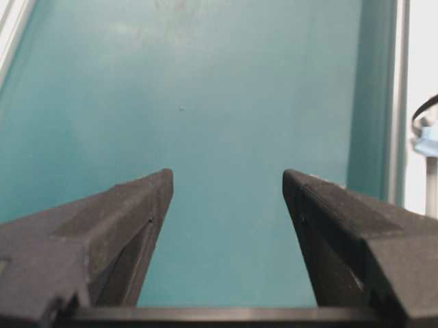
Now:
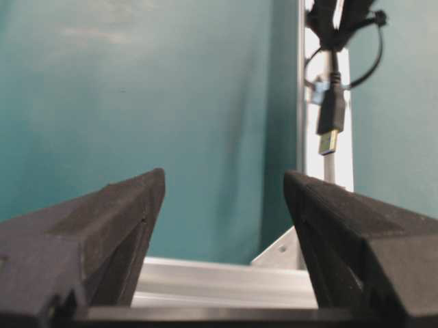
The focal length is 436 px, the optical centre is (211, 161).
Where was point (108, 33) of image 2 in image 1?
[166, 37]
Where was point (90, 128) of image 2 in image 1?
[140, 152]
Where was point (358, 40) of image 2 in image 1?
out of view
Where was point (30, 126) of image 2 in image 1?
[72, 144]
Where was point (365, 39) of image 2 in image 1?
out of view
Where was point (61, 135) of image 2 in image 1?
[107, 158]
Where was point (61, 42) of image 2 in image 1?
[111, 44]
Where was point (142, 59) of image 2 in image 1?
[203, 72]
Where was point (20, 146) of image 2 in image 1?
[59, 168]
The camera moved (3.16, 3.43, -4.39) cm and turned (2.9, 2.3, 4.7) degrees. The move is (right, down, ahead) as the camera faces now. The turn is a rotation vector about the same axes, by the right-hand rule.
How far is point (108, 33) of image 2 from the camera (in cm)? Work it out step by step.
Match in image 1: (166, 37)
Lens distortion: small
Without the rotation = (166, 37) rotated by (-2.9, -2.3, -4.7) degrees = (140, 65)
Disparity in x = 140 - 108 = 32 px
Pixels from centre = 140 - 211 = -71 px
Depth = (focal length * move right - pixels from centre * move ahead) / disparity = (436 * 3.16 - (-71) * (-4.39)) / 32 = (1377.76 - 311.69) / 32 = 1066.07 / 32 = 33.3 cm
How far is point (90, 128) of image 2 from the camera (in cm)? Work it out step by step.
Match in image 1: (140, 152)
Lens distortion: small
Without the rotation = (140, 152) rotated by (-2.9, -2.3, -4.7) degrees = (122, 181)
Disparity in y = 181 - 128 = 53 px
Pixels from centre = 181 - 161 = 20 px
Depth = (focal length * move down - pixels from centre * move ahead) / disparity = (436 * 3.43 - 20 * (-4.39)) / 53 = (1495.48 - (-87.8)) / 53 = 1583.28 / 53 = 29.9 cm
